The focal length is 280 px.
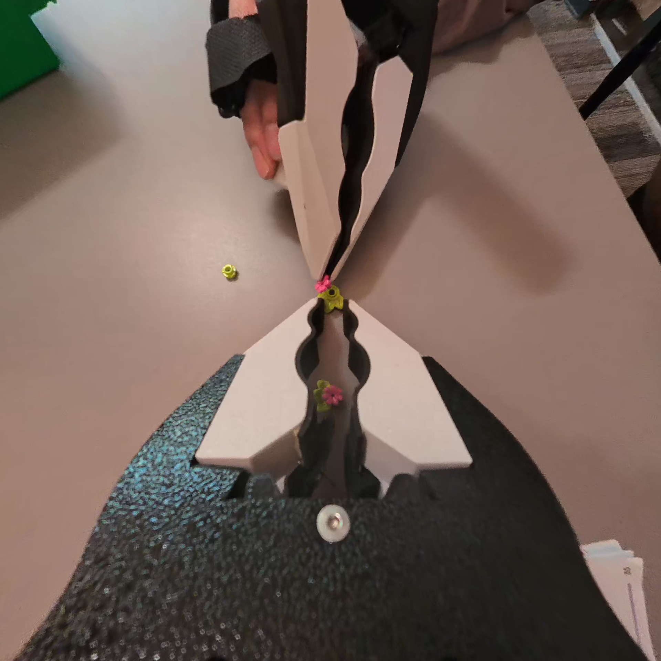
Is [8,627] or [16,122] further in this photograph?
[16,122]

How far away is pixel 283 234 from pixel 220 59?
7.6 centimetres

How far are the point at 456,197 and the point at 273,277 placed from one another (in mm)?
126

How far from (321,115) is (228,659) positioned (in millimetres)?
142

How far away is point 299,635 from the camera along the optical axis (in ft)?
0.125

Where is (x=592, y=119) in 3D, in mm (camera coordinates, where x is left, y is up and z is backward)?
(-1192, 958, -1262)

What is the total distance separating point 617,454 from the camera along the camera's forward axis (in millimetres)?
144

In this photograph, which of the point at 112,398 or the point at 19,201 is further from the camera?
the point at 19,201

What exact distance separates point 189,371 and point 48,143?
172 mm

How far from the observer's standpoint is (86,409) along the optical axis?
136 mm

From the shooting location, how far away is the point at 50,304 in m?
0.147

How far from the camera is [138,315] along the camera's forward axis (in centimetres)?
14.9

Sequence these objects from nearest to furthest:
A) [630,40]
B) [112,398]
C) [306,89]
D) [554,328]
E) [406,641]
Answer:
[406,641], [306,89], [112,398], [554,328], [630,40]

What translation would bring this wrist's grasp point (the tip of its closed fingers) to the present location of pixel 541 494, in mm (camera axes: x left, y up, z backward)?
(-44, -49, 94)

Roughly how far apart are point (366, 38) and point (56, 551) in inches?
10.39

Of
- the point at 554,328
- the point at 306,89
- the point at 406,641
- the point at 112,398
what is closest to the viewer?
the point at 406,641

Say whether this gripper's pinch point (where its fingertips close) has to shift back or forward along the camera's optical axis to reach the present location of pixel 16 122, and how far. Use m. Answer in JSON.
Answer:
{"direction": "forward", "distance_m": 0.020}

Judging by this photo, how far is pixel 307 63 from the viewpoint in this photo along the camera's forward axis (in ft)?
0.314

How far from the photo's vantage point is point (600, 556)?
13.1 cm

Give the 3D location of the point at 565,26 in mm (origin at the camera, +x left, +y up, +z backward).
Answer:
(-1173, 1518, -1386)

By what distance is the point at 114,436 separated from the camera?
13.4 centimetres

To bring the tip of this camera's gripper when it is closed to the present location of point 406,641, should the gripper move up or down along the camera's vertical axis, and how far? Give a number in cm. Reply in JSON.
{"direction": "down", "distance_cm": 5.8}

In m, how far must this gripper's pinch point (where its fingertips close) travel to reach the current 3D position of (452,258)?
0.080

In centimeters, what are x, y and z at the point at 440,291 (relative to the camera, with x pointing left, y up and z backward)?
(-6.4, 2.2, -16.1)

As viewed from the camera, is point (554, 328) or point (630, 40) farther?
point (630, 40)

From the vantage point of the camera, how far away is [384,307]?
15.7cm

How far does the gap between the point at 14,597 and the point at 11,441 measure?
6.4 centimetres
